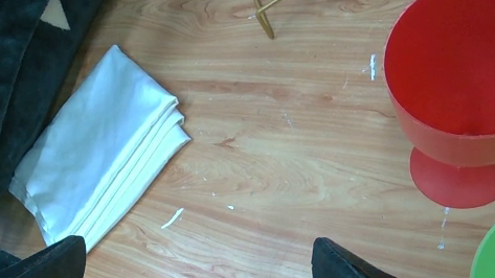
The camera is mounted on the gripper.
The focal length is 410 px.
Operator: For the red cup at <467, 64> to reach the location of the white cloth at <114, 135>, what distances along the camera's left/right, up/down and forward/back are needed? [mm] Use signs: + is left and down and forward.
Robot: [269, 3, 266]
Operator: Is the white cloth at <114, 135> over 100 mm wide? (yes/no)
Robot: Yes.
